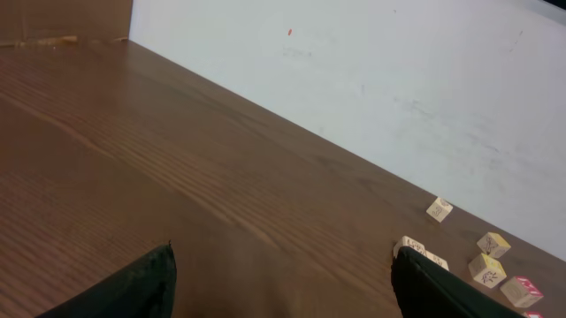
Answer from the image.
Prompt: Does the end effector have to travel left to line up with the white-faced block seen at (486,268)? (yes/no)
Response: No.

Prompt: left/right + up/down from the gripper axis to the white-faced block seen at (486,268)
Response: Right: 28.8cm and down: 24.6cm.

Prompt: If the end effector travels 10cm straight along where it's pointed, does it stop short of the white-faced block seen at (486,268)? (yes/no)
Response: Yes.

